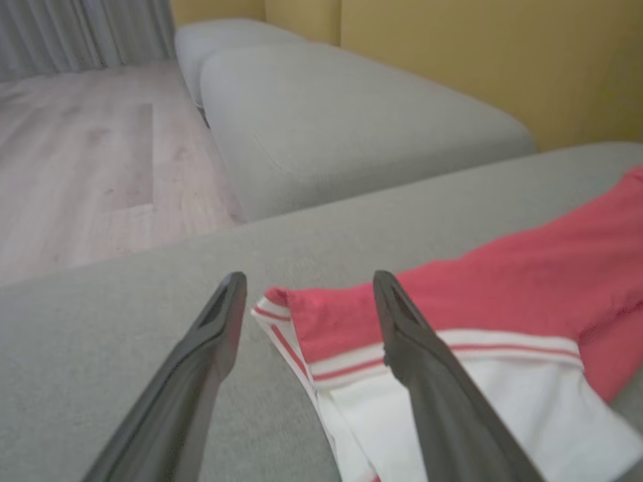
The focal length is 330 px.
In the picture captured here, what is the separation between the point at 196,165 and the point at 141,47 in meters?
2.361

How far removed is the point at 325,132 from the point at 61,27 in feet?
10.620

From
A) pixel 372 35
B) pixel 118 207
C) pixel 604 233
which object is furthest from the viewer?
pixel 372 35

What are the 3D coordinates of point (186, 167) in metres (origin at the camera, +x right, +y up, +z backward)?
(-0.527, 0.289, -1.266)

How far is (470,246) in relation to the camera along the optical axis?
299 mm

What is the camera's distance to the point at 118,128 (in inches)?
63.27

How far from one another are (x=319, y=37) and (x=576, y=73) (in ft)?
4.029

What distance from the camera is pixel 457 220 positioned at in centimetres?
33.6

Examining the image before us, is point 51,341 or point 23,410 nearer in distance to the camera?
point 23,410

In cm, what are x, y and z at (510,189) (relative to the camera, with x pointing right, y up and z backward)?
(22.1, 6.1, -39.2)

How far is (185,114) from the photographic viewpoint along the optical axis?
176.0 centimetres

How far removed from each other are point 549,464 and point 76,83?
319.7cm

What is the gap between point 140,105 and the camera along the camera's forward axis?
190.0 centimetres

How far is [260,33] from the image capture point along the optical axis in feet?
5.198

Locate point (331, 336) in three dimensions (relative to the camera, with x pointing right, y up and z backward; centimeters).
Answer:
(0.6, -5.6, -19.2)

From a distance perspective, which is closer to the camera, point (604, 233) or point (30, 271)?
point (604, 233)

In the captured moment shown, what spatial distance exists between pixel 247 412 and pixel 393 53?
3.979ft

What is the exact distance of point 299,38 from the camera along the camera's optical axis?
1498 mm

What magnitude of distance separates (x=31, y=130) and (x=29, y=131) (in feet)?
0.063

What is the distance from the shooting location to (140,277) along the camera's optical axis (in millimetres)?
287

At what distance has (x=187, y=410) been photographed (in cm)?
6.2

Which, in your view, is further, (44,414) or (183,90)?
(183,90)

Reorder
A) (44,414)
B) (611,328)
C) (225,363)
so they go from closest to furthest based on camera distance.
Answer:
(225,363), (44,414), (611,328)
